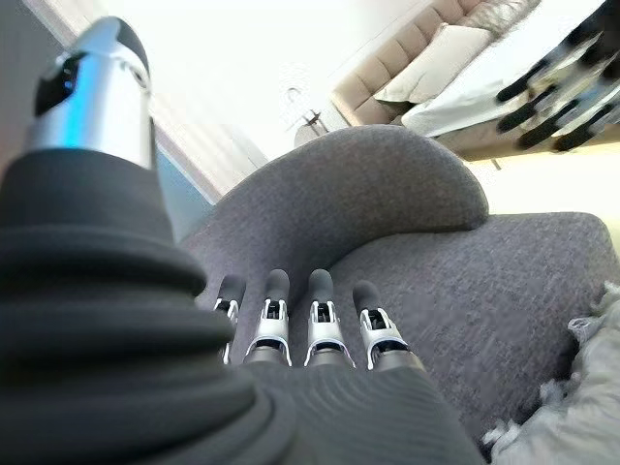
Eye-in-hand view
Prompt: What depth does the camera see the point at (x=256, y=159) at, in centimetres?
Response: I'd say 198.6 centimetres.

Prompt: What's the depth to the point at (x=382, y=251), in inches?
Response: Close to 30.1 inches.

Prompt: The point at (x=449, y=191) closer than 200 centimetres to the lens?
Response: yes

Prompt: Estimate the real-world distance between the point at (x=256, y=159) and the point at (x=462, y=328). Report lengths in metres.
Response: 1.696 metres

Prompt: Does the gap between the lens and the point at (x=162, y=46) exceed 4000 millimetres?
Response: no

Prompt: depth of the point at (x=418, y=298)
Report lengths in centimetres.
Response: Roughly 53.8 centimetres from the viewpoint.

